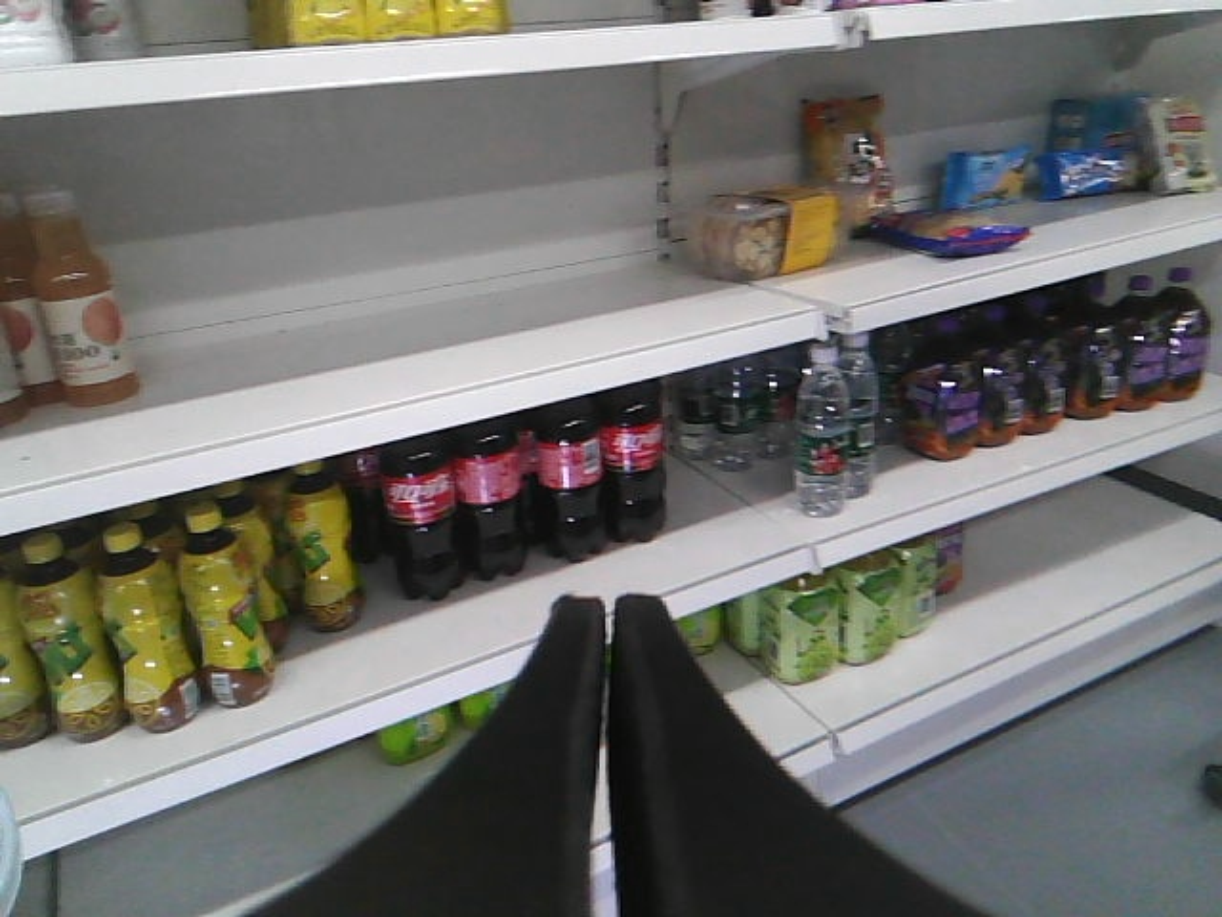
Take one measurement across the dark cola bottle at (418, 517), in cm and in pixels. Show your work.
Actual size ≈ 6.8 cm
Edge pixels: (391, 522), (453, 513)
Size in the image = √((453 - 391)² + (522 - 513)²) = 63 px
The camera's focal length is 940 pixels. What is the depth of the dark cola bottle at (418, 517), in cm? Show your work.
Depth = focal length · actual size / size in the image = 940 · 6.8 / 63 = 101.5 cm
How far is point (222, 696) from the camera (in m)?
0.91
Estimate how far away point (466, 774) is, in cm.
7.7
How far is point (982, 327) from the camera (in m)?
1.35
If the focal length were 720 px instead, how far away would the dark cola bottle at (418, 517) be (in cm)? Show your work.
Depth = focal length · actual size / size in the image = 720 · 6.8 / 63 = 77.7 cm
